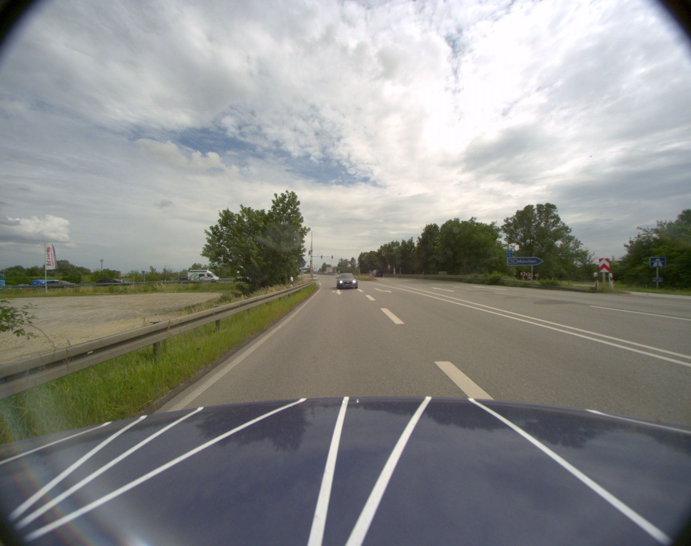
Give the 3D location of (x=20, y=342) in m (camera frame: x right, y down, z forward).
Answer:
(-2.63, 0.54, 1.96)

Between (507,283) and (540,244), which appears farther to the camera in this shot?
(540,244)

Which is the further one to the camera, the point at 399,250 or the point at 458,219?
the point at 399,250

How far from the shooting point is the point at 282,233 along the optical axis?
794 inches

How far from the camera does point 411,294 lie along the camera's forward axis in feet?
53.5

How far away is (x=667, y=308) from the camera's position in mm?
8722

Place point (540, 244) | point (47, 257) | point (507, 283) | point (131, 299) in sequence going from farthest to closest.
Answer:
point (540, 244) → point (47, 257) → point (131, 299) → point (507, 283)

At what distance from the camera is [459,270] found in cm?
3463

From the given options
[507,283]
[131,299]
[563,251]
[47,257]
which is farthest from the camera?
[563,251]

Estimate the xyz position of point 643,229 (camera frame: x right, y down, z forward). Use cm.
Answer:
(3990, -614, 3262)

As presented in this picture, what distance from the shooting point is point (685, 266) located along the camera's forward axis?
72.2ft

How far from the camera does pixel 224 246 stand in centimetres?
1903

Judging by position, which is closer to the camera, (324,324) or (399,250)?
(324,324)

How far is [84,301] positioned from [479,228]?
151ft

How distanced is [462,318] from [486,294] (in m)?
8.62

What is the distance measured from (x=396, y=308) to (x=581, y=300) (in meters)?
8.89

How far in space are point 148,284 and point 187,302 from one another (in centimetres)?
2442

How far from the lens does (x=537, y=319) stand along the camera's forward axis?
753cm

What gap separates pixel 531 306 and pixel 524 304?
0.71m

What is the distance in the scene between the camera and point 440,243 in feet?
121

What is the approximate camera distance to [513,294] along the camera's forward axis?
47.2 ft

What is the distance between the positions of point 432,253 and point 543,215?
2943cm

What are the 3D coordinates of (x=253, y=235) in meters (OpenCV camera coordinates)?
(-7.65, -3.28, 19.78)
